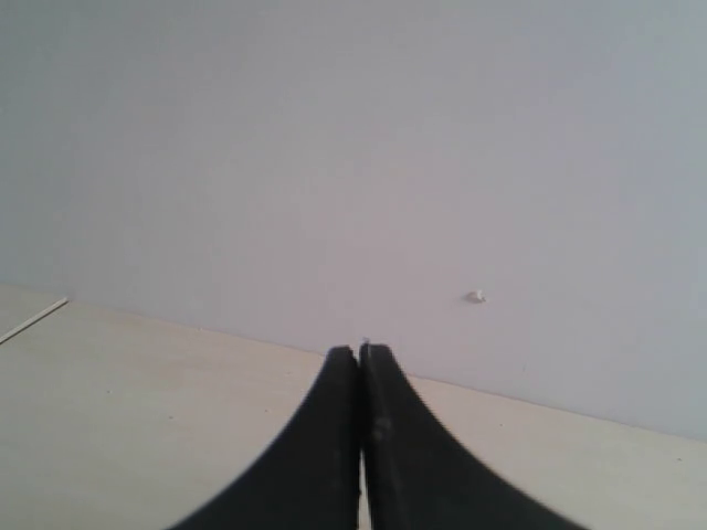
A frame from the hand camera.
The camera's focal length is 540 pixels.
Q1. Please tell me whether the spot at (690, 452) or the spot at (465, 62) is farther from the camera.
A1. I think the spot at (690, 452).

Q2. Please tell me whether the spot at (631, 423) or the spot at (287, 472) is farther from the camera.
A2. I think the spot at (631, 423).

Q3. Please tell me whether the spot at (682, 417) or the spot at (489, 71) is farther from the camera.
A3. I think the spot at (682, 417).

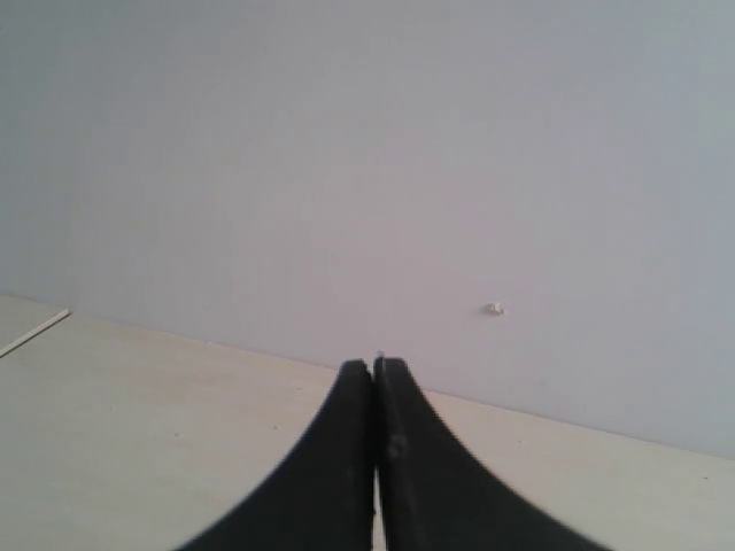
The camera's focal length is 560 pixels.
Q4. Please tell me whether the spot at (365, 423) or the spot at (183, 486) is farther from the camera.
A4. I think the spot at (183, 486).

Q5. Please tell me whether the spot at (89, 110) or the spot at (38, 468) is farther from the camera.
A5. I think the spot at (89, 110).

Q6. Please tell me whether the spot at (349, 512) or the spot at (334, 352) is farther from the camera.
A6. I think the spot at (334, 352).

